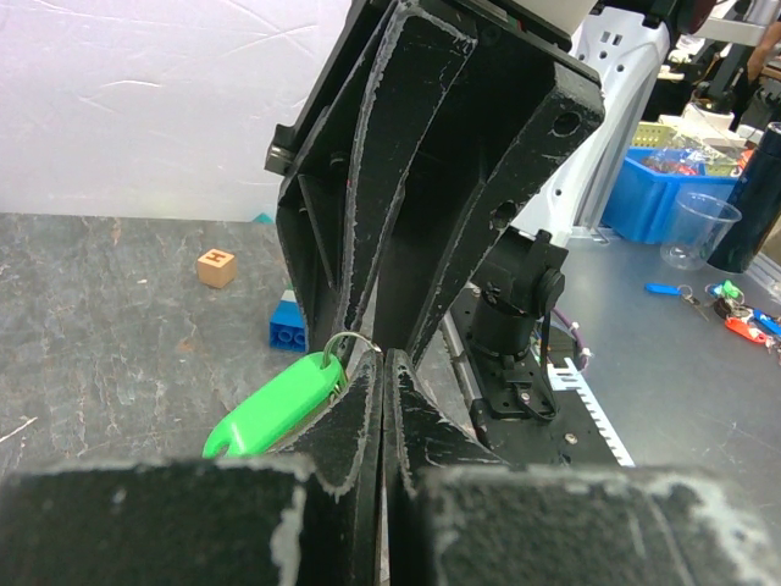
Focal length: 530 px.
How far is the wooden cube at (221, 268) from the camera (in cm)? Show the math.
Physical size: about 4.2 cm
Edges: (197, 268), (236, 268)
Size in the image = 236 - 197 = 39 px
Distance = focal length * physical size / size in the image = 530 * 4.2 / 39 = 57.1 cm
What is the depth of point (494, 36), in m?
0.14
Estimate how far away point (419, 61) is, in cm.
13.6
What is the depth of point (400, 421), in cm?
9.5
